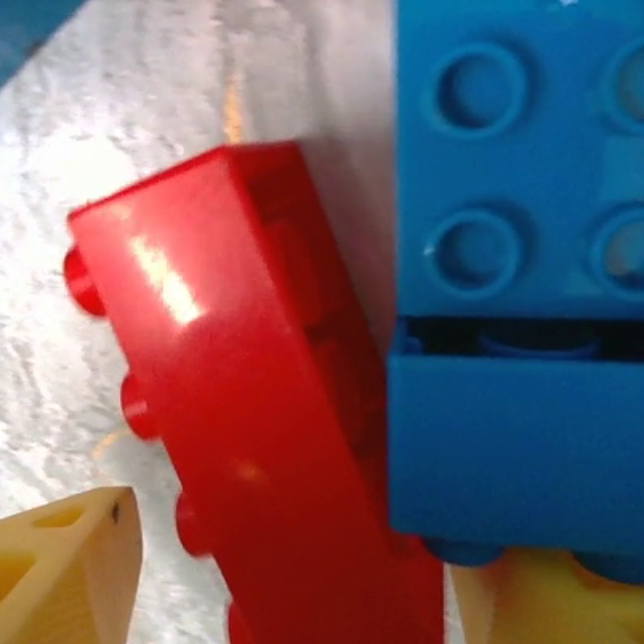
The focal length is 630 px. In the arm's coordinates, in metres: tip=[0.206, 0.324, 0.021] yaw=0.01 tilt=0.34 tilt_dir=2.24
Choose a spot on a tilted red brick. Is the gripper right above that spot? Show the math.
Tilted red brick: at (253, 420)
Where the gripper would land: (294, 513)
Error right in the picture: about 0.000 m
Error up in the picture: about 0.024 m
Picture right, in the arm's axes = (cos(yaw), sin(yaw)) = (cos(0.01), sin(0.01)) = (1.000, 0.010)
Picture up, in the arm's axes = (-sin(yaw), cos(yaw)) = (-0.010, 1.000)
Move = error right * picture right + error up * picture up = 0.000 * (1.000, 0.010) + 0.024 * (-0.010, 1.000) = (0.000, 0.024) m
Goal = tip + move = (0.206, 0.324) + (0.000, 0.024) = (0.206, 0.348) m
Length of the move = sqrt(0.000^2 + 0.024^2) = 0.024 m
Lined up (within 0.02 m)? 0.024 >= 0.02, so no
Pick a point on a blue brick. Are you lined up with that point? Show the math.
Blue brick: at (566, 101)
Where the gripper would land: (294, 513)
Error right in the picture: about 0.032 m
Error up in the picture: about 0.057 m
Picture right, in the arm's axes = (cos(yaw), sin(yaw)) = (cos(0.01), sin(0.01)) = (1.000, 0.010)
Picture up, in the arm's axes = (-sin(yaw), cos(yaw)) = (-0.010, 1.000)
Move = error right * picture right + error up * picture up = 0.032 * (1.000, 0.010) + 0.057 * (-0.010, 1.000) = (0.031, 0.057) m
Goal = tip + move = (0.206, 0.324) + (0.031, 0.057) = (0.237, 0.381) m
Length of the move = sqrt(0.031^2 + 0.057^2) = 0.065 m
Lined up (within 0.02 m)? 0.065 >= 0.02, so no
